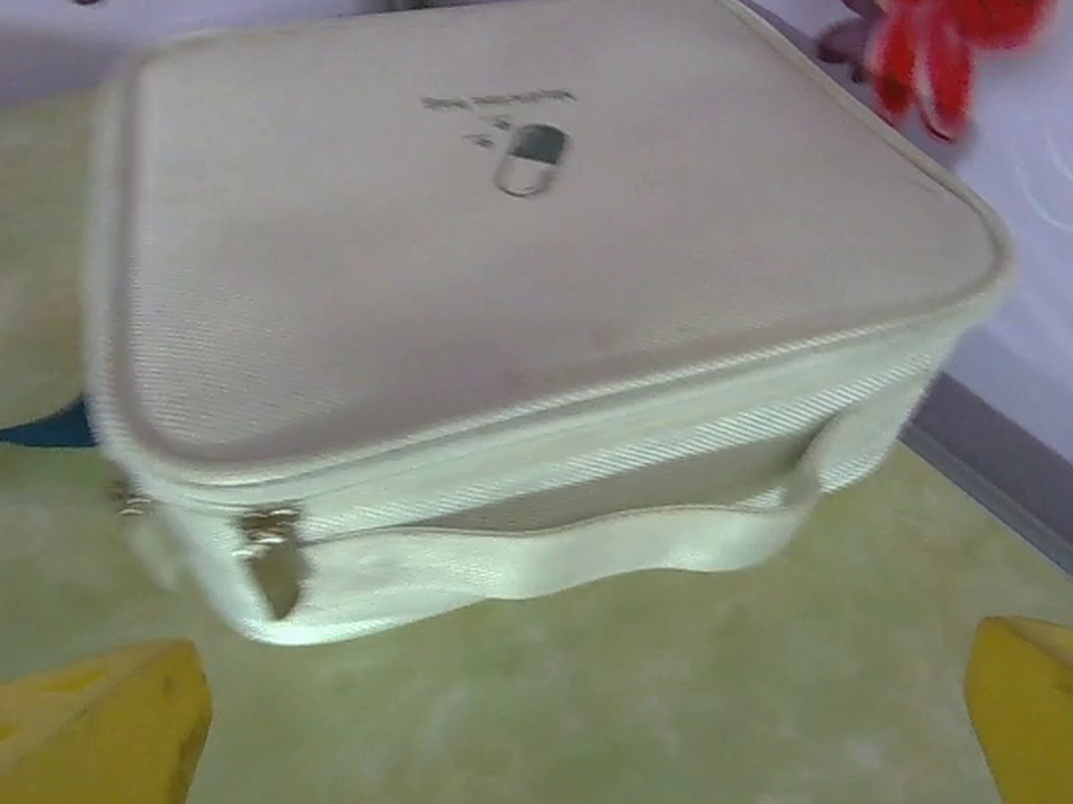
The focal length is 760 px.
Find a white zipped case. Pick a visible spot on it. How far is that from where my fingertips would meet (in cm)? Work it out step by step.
Where the fingertips would meet: pixel (583, 667), depth ≈ 9.3 cm
White zipped case: pixel (525, 272), depth ≈ 20.5 cm
Forward = object depth − fingertip depth = 20.5 − 9.3 = 11.2 cm
Right of the fingertips ≈ -1.3 cm
Down from the fingertips ≈ -6.3 cm
Distance = √(forward² + right² + down²) = √(11.2² + (-1.3)² + (-6.3)²) = 12.9 cm
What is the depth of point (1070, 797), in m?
0.08
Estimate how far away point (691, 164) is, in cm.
24.4
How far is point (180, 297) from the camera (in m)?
0.19
